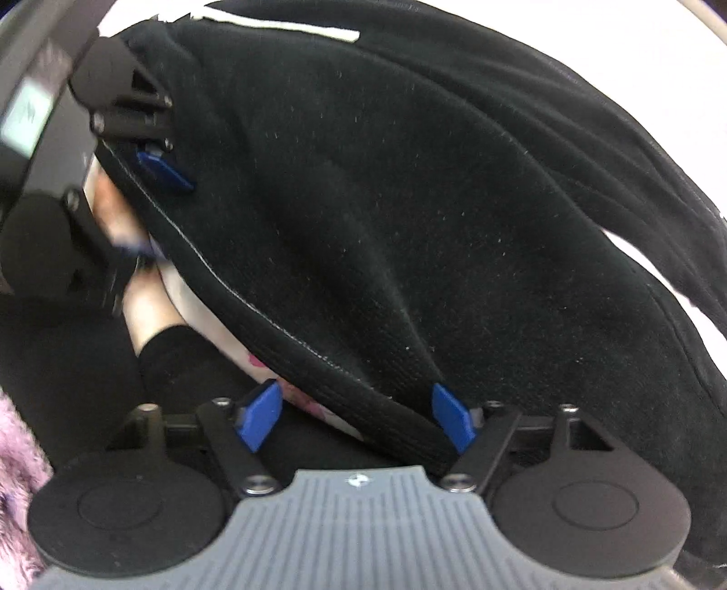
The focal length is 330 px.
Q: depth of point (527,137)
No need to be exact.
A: 224 millimetres, roughly.
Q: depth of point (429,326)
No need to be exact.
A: 188 millimetres, roughly.
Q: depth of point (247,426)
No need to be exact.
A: 91 millimetres, roughly.
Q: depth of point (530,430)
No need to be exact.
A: 80 millimetres, roughly.
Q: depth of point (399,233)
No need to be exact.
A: 191 millimetres, roughly.
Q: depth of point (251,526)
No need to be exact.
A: 45 millimetres, roughly.
